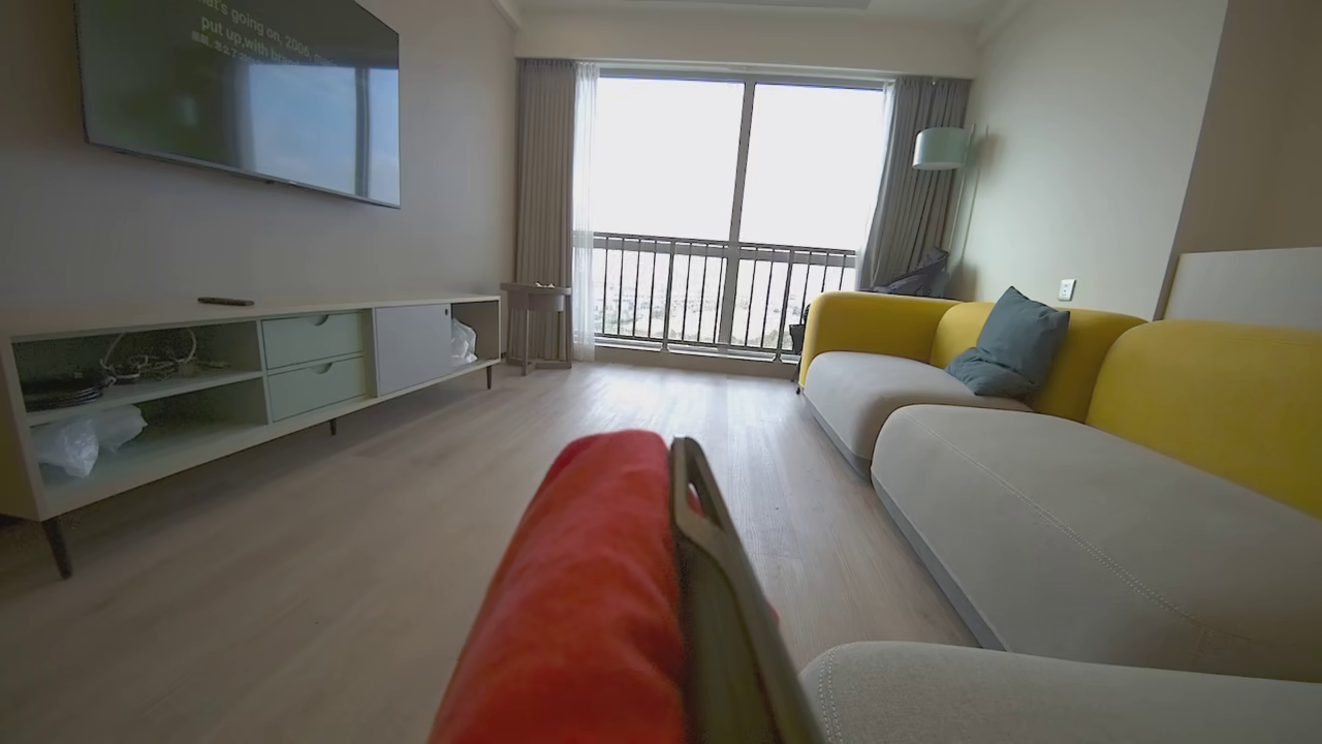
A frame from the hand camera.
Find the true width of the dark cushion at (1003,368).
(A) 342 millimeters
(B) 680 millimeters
(A)
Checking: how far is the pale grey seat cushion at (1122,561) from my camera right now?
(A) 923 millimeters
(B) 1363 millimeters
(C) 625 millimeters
(C)
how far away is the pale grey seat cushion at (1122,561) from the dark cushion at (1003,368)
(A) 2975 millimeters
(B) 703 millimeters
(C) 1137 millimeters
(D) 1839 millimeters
(C)
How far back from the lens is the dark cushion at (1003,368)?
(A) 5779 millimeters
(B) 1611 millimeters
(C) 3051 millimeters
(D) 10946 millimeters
(B)
